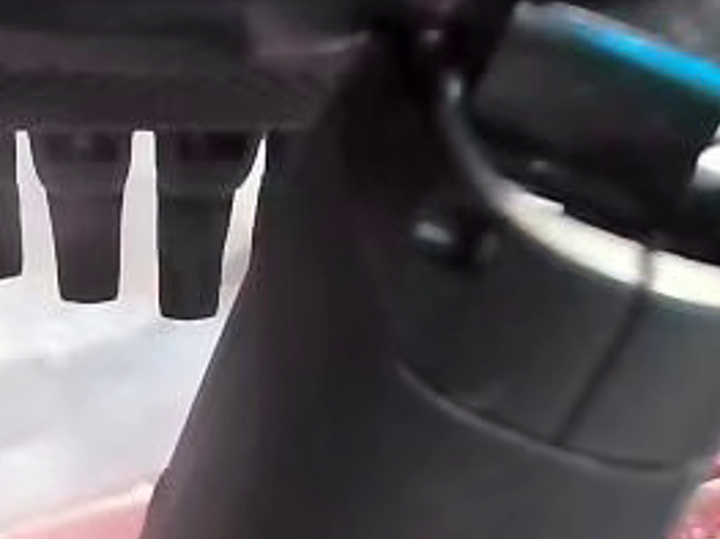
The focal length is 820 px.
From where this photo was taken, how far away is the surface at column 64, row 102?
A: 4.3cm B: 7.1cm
B: 7.1cm
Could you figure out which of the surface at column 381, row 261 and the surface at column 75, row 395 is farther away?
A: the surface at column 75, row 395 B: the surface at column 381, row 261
A: the surface at column 75, row 395
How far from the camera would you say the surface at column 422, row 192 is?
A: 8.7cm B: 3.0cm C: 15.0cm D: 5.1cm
D: 5.1cm
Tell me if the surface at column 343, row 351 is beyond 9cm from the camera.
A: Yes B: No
B: No
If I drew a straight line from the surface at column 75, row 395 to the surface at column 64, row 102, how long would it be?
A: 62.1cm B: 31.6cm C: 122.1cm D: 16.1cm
D: 16.1cm
